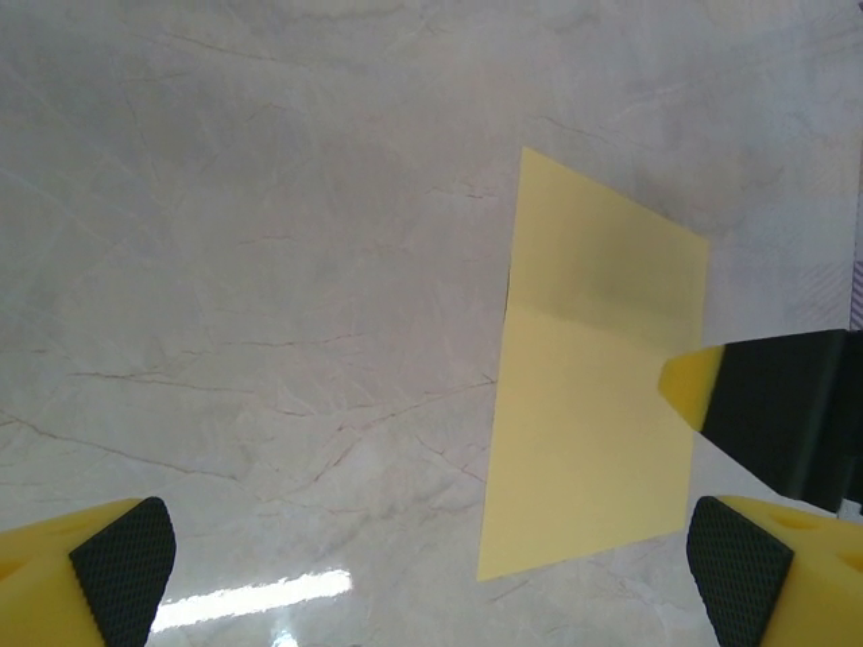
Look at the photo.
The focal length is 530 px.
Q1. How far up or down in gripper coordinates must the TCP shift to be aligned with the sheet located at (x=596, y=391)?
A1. The TCP, moving up or down in the gripper's frame to center on the sheet located at (x=596, y=391), needs to go 8.4 centimeters down.

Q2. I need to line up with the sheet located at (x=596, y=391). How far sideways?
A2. Taken left-right from the claw, the sheet located at (x=596, y=391) is located 9.3 centimeters to the right.

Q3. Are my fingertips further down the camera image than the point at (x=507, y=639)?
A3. No.

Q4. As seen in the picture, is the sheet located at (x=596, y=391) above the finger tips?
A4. Yes.

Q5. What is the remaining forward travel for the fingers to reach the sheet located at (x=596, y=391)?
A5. Along where the gripper points, the separation between its tips and the sheet located at (x=596, y=391) is 17.2 centimeters.

